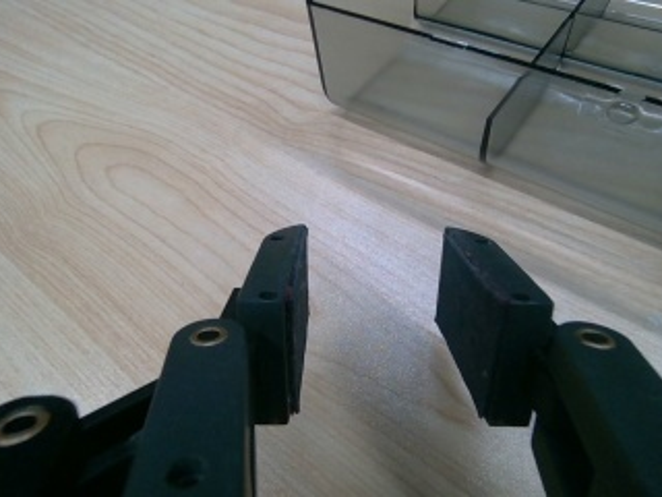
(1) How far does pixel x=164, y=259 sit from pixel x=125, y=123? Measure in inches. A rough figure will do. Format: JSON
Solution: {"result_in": 3}
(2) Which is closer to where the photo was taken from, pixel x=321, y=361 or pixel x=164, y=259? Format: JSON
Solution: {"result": "pixel x=321, y=361"}
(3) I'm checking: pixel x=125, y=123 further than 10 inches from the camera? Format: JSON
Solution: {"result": false}
